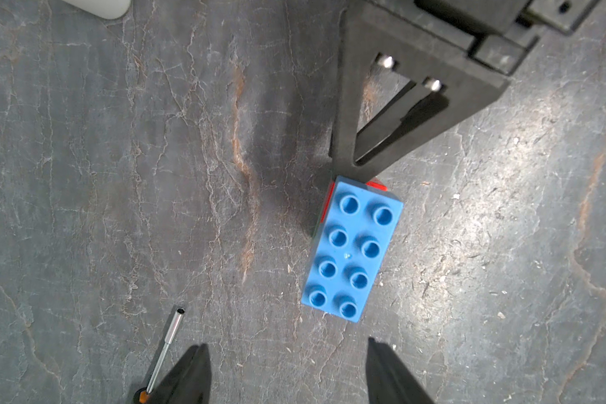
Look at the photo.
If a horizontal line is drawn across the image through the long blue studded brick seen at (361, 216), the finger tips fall below it.
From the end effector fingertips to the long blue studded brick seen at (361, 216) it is 7.0 centimeters.
